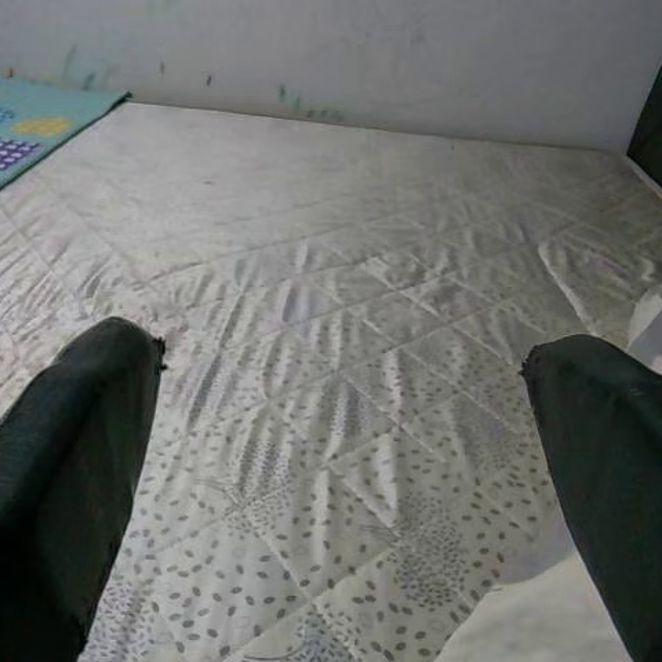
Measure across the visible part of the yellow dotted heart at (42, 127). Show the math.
Physical size ≈ 11.0 cm
Edges: (13, 127), (68, 127)
Size in the image = 68 - 13 = 55 px
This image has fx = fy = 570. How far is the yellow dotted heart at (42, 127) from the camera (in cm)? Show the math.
Depth = focal length × physical size / size in the image = 570 × 11.0 / 55 = 114.0 cm
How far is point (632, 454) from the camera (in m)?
0.073
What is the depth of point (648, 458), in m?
0.070
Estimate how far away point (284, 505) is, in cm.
50.4
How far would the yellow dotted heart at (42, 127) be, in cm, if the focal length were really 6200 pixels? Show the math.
Depth = focal length × physical size / size in the image = 6200 × 11.0 / 55 = 1240.0 cm
